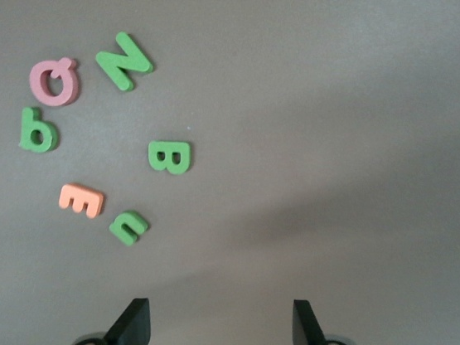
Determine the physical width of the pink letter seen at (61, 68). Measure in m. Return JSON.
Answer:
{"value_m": 0.035}
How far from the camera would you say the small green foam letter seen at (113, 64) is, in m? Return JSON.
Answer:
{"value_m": 0.233}
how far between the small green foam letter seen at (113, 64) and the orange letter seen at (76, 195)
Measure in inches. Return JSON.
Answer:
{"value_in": 4.2}
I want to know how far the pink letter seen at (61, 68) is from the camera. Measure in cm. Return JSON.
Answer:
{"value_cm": 23.4}
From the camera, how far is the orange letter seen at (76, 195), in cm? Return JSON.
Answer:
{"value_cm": 25.8}
